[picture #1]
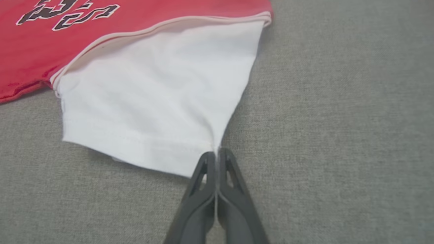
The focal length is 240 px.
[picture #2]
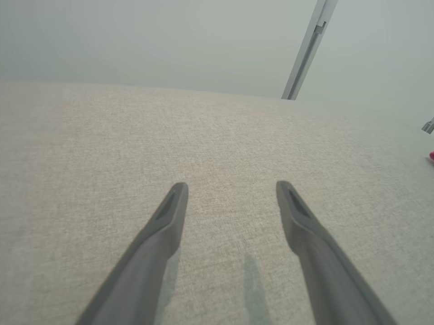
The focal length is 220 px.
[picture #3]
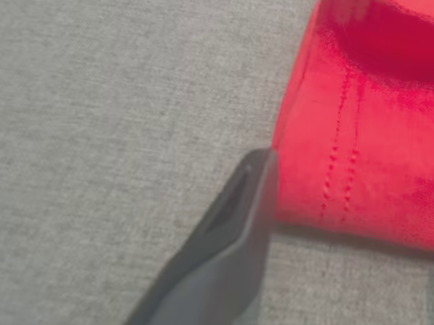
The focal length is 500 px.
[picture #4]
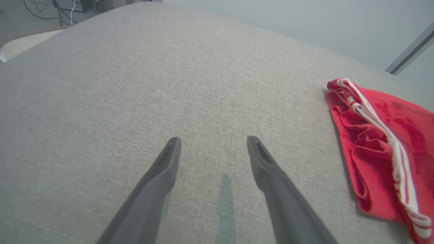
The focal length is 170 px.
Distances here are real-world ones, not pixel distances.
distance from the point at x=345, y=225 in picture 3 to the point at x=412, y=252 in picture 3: 0.7 in
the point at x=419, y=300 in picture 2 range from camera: 5.4 in
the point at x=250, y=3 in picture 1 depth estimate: 6.7 in
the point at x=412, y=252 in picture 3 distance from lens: 4.7 in
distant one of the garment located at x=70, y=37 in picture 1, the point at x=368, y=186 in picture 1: The garment located at x=70, y=37 in picture 1
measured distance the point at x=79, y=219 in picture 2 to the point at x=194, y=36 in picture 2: 20.3 in
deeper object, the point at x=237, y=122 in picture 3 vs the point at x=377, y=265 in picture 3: The point at x=237, y=122 in picture 3
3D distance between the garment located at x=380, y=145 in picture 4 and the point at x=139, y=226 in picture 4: 8.0 in
